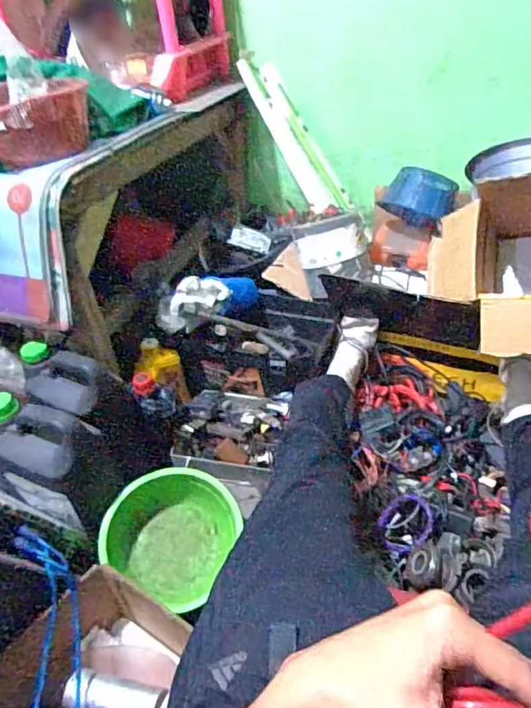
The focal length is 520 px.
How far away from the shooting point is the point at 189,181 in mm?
1215

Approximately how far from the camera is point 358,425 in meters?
0.95

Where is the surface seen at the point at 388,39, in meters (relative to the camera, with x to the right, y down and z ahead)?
(0.284, -0.724, 1.170)

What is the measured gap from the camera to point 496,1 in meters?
1.03

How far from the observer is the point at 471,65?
1104mm

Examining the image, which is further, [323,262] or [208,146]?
[208,146]

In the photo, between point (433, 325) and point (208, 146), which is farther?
point (208, 146)

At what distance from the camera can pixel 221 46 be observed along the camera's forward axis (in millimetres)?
1161

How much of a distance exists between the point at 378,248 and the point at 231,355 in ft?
1.47

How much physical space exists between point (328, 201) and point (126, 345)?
0.58 metres

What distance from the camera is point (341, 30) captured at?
119.8 centimetres

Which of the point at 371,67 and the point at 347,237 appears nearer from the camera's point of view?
the point at 347,237

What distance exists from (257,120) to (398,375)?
0.74m

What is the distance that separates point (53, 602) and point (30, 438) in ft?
0.81

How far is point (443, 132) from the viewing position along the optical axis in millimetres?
1194

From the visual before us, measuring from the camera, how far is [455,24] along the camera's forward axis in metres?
1.09

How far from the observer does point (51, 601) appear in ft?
2.21

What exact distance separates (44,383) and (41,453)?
15.8 centimetres

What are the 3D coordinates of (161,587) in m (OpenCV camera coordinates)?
(-0.174, 0.392, 0.882)

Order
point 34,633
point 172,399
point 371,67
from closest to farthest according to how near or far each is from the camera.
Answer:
point 34,633 < point 172,399 < point 371,67

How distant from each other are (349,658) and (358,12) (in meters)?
1.31

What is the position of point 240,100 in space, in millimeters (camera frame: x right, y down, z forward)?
(-60, -624, 1268)

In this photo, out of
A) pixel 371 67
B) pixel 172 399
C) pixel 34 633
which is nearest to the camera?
pixel 34 633
